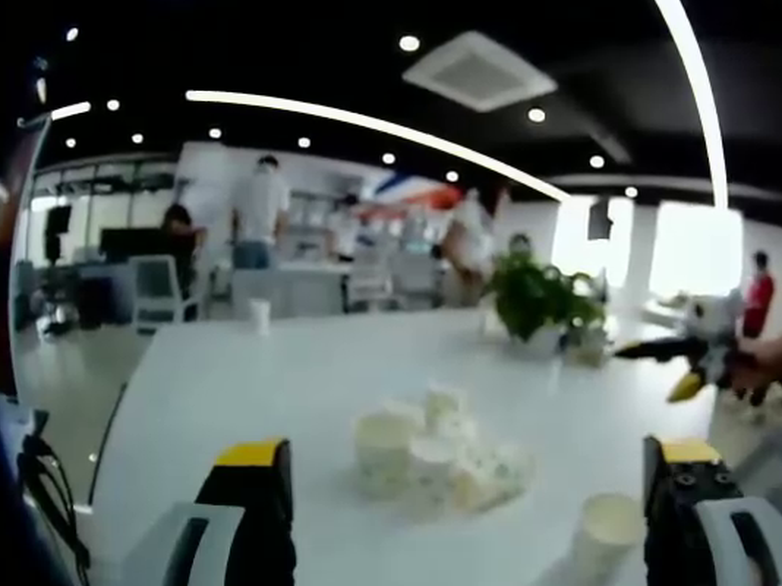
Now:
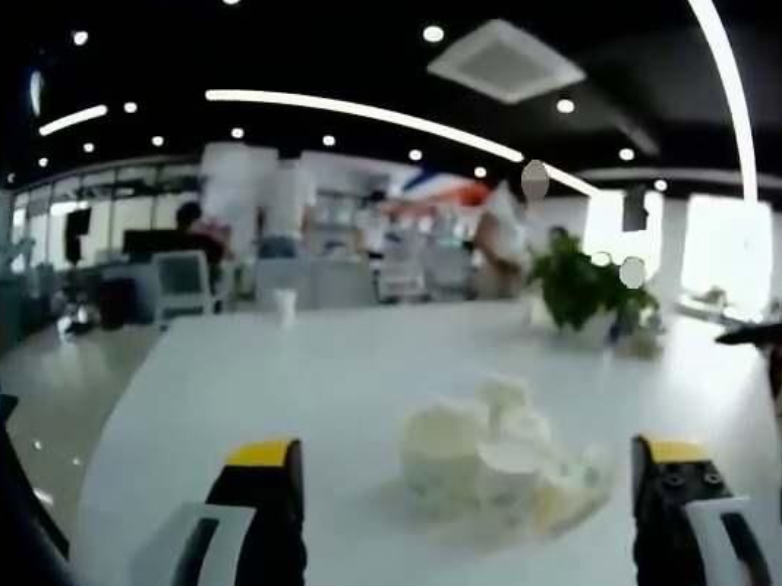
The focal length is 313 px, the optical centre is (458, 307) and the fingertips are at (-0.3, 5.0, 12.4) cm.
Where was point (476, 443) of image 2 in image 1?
[409, 438]
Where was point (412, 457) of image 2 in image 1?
[363, 449]
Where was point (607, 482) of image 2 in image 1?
[516, 476]
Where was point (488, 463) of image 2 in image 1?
[416, 454]
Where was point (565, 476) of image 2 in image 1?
[480, 469]
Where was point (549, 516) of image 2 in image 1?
[470, 500]
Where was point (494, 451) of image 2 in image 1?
[422, 446]
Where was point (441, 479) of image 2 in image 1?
[382, 465]
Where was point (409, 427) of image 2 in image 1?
[359, 426]
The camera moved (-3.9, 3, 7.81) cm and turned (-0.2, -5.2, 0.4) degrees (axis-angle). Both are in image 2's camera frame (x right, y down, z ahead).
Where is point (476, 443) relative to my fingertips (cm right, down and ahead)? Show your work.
Match in image 1: (409, 438)
Lens distortion: too large to triangulate
Depth by eye: about 24.1 cm
Right of the camera: about 1.5 cm
Down from the camera: about 11.2 cm
From the fingertips = (right, down, depth) - fingertips = (1.5, 11.2, 24.1) - (-0.3, 5.0, 12.4) = (1.8, 6.2, 11.7) cm
If I closed now, would that point be between the fingertips? no
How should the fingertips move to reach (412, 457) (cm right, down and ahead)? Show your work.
Match in image 1: (363, 449)
Lens distortion: too large to triangulate
Depth by eye: about 22.6 cm
Right of the camera: about -3.7 cm
Down from the camera: about 11.9 cm
From the fingertips = (right, down, depth) - fingertips = (-3.7, 11.9, 22.6) - (-0.3, 5.0, 12.4) = (-3.4, 6.9, 10.2) cm
If I closed now, would that point be between the fingertips? no
